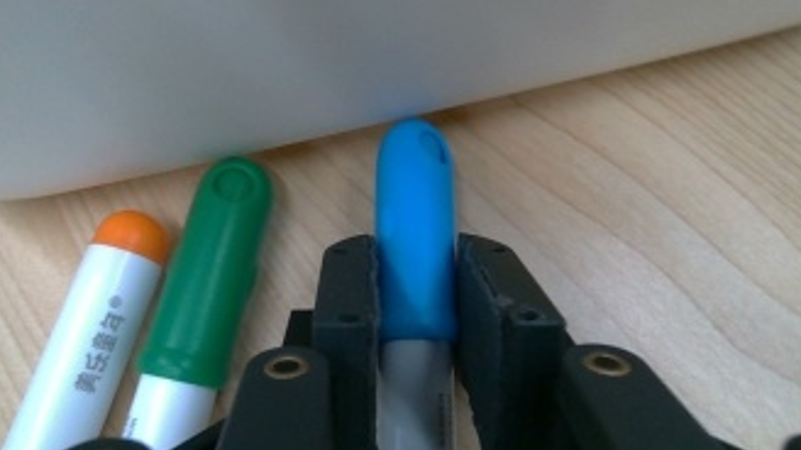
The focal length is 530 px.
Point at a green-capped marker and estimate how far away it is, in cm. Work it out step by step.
Pixel: (213, 272)
Edges: (162, 294), (241, 320)
Span in the image = √((241 - 162)² + (320 - 294)²) = 83 px
True span ≈ 1.6 cm
Depth = focal length × true span / span in the image = 530 × 1.6 / 83 = 10.2 cm
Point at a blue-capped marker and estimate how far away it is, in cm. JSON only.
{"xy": [416, 231], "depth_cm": 9.1}
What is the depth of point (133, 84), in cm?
8.6
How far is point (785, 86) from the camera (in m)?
0.128
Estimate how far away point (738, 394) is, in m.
0.105
